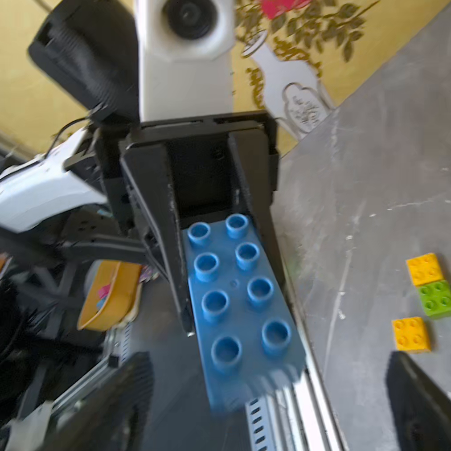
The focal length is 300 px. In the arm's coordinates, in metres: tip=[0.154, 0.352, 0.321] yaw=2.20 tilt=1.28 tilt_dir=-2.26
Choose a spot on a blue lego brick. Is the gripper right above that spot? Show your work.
Blue lego brick: at (251, 349)
Where the gripper would land: (264, 367)
Error right in the picture ≈ -0.001 m
Error up in the picture ≈ 0.005 m
Picture right, in the arm's axes = (cos(yaw), sin(yaw)) = (cos(2.20), sin(2.20)) = (-0.589, 0.808)
Picture up, in the arm's axes = (-sin(yaw), cos(yaw)) = (-0.808, -0.589)
Move = error right × picture right + error up × picture up = -0.001 × (-0.589, 0.808) + 0.005 × (-0.808, -0.589) = (-0.003, -0.004) m
New position = tip + move = (0.154, 0.352) + (-0.003, -0.004) = (0.151, 0.348) m
Distance to move = √((-0.003)² + (-0.004)²) = 0.005 m
Lined up (within 0.02 m)? 0.005 < 0.02, so yes
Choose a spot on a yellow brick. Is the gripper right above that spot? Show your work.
Yellow brick: at (409, 329)
Where the gripper would land: (264, 367)
Error right in the picture ≈ -0.026 m (as if seen from straight overhead; perspective puts the point's pixel right of the landing spot)
Error up in the picture ≈ 0.099 m
Picture right, in the arm's axes = (cos(yaw), sin(yaw)) = (cos(2.20), sin(2.20)) = (-0.589, 0.808)
Picture up, in the arm's axes = (-sin(yaw), cos(yaw)) = (-0.808, -0.589)
Move = error right × picture right + error up × picture up = -0.026 × (-0.589, 0.808) + 0.099 × (-0.808, -0.589) = (-0.065, -0.079) m
New position = tip + move = (0.154, 0.352) + (-0.065, -0.079) = (0.089, 0.273) m
Distance to move = √((-0.065)² + (-0.079)²) = 0.102 m
Lined up (within 0.02 m)? 0.102 ≥ 0.02, so no
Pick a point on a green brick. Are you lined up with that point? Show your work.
Green brick: at (436, 293)
Where the gripper would land: (264, 367)
Error right in the picture ≈ 0.014 m
Error up in the picture ≈ 0.128 m
Picture right, in the arm's axes = (cos(yaw), sin(yaw)) = (cos(2.20), sin(2.20)) = (-0.589, 0.808)
Picture up, in the arm's axes = (-sin(yaw), cos(yaw)) = (-0.808, -0.589)
Move = error right × picture right + error up × picture up = 0.014 × (-0.589, 0.808) + 0.128 × (-0.808, -0.589) = (-0.112, -0.064) m
New position = tip + move = (0.154, 0.352) + (-0.112, -0.064) = (0.042, 0.288) m
Distance to move = √((-0.112)² + (-0.064)²) = 0.129 m
Lined up (within 0.02 m)? 0.129 ≥ 0.02, so no
